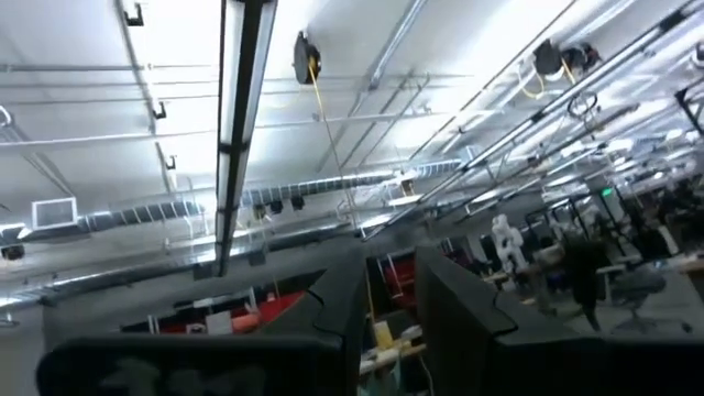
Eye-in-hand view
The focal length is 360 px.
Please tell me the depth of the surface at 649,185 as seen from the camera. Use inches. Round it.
approx. 186 in

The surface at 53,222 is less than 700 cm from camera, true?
yes

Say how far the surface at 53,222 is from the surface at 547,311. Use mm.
approx. 4745 mm

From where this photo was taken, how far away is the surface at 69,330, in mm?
approx. 4445 mm

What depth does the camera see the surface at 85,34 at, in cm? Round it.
approx. 208 cm

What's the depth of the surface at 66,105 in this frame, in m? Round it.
approx. 2.49 m

